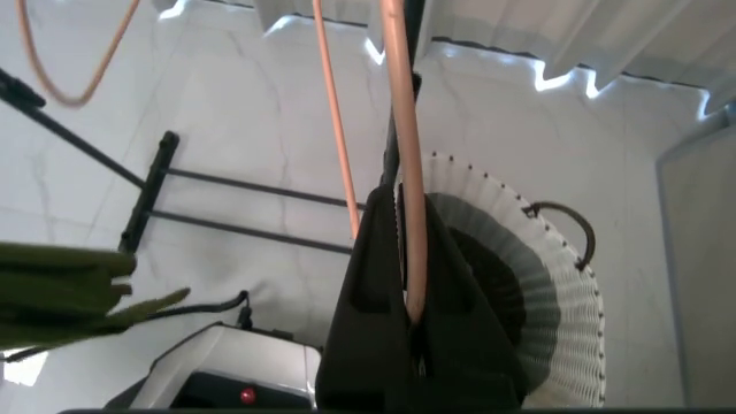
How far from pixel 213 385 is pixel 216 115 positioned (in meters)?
0.860

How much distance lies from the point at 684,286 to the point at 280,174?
48.76 inches

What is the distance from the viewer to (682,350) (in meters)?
1.033

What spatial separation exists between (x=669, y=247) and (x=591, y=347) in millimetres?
723

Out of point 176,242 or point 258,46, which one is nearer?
point 176,242

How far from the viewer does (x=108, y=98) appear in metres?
1.280

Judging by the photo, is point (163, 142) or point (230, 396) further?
point (163, 142)

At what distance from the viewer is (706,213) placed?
41.00 inches

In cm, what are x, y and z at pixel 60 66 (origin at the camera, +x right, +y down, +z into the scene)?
(-107.5, -50.7, 131.7)

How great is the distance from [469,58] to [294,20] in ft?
2.134

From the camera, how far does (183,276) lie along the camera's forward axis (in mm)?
1101

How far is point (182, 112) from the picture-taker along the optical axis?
126.7 centimetres

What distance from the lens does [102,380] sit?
101.7 cm

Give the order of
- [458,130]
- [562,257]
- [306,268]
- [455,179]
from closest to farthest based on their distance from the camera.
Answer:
[562,257] < [455,179] < [306,268] < [458,130]

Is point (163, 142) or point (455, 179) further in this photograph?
point (163, 142)

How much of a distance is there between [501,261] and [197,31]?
1.305 m

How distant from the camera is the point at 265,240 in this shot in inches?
44.67

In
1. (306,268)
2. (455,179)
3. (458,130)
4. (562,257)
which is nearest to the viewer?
(562,257)

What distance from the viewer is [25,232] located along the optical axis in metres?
1.136

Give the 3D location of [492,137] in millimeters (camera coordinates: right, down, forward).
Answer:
(427, -238, 1245)

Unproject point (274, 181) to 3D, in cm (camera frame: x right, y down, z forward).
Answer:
(-28.5, -8.9, 119.3)

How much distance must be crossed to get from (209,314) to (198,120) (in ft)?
2.099

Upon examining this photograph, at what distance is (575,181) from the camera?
119.8 cm
